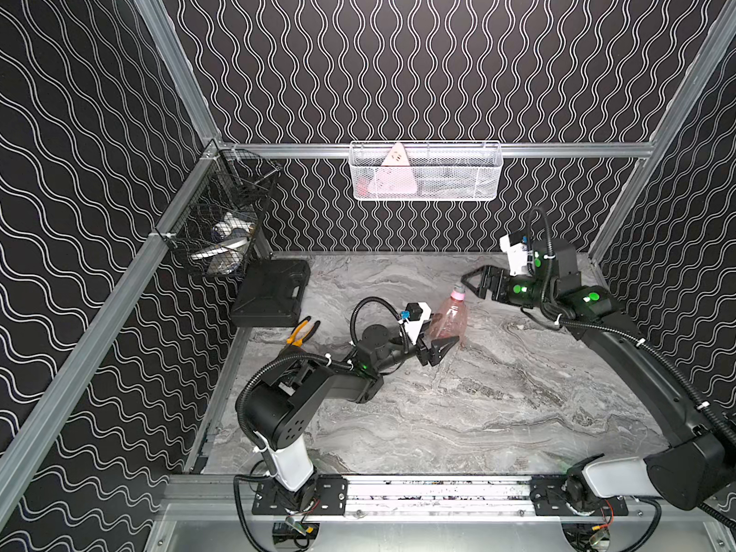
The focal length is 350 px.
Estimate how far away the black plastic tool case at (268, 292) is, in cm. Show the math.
Edge pixels: (236, 292), (301, 292)
Actual size ~ 19.1 cm
Apparent size = 301 - 236 = 65 px
Depth = focal length * actual size / apparent size = 350 * 19.1 / 65 = 102.8 cm
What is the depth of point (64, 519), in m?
0.542
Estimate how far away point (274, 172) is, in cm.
93.5
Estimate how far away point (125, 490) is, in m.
0.660
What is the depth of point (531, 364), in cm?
96.6
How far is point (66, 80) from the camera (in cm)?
53.7
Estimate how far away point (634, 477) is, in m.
0.533
